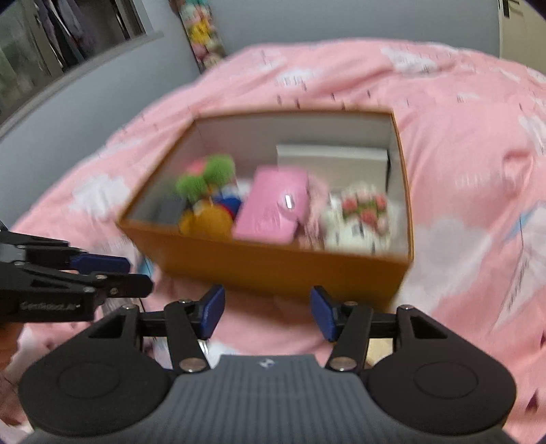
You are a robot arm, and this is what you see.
distant one of the surface at 190,132, the surface at 434,274: The surface at 190,132.
the surface at 466,306 / the surface at 316,195 distance: 22 cm.
front-most of the surface at 440,218, the surface at 270,404: The surface at 270,404.
the surface at 426,139 depth value: 31 cm.
